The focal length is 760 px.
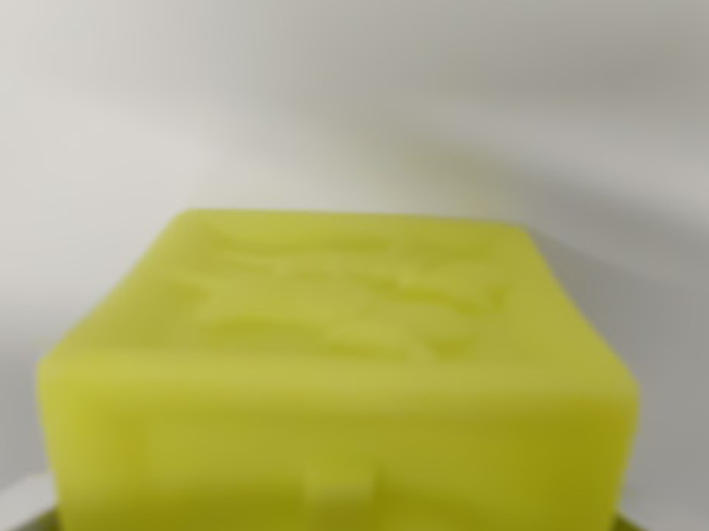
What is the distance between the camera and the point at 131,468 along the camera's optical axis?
72mm

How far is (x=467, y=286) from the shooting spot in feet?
0.294

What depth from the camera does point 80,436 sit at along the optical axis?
7.0 centimetres

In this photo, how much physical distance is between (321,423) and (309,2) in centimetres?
6.2

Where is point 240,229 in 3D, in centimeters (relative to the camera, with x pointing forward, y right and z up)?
(10.5, -1.6, 0.5)

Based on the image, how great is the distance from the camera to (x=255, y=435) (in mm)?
70

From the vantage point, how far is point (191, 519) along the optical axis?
74 mm

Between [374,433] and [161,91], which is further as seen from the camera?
[161,91]

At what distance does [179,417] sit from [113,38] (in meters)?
0.062

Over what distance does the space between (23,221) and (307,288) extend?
0.053 metres

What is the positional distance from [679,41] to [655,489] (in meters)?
0.072

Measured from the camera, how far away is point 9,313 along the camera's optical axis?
119mm

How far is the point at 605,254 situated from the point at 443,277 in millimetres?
37

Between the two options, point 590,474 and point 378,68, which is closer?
point 590,474

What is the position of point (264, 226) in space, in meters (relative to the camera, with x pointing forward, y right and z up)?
(0.107, -0.013, 0.006)

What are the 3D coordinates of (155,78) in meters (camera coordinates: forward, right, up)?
(0.108, -0.028, 0.027)

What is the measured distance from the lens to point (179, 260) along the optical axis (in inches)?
3.61

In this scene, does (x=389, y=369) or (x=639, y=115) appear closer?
(x=389, y=369)

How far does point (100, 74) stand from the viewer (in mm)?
108

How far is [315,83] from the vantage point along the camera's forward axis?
0.108 meters

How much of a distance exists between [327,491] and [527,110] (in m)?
0.064
